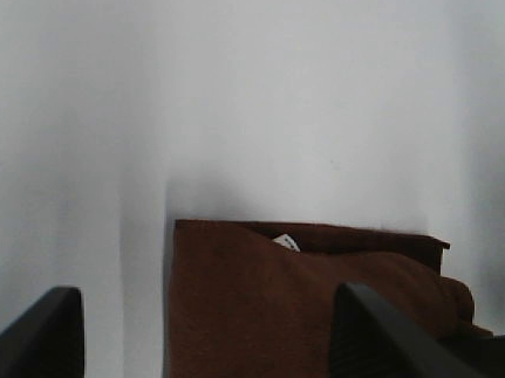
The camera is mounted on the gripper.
how far ahead of the gripper tips is the small white tag seen at (x=282, y=240) along its axis
Give it in centimetres. Round it. Spell it out.

Sixteen centimetres

Which way is the small white tag seen at (x=282, y=240) from the fingertips, left or right, and how far in centimetres? Round it. Spell it out.

Right: four centimetres

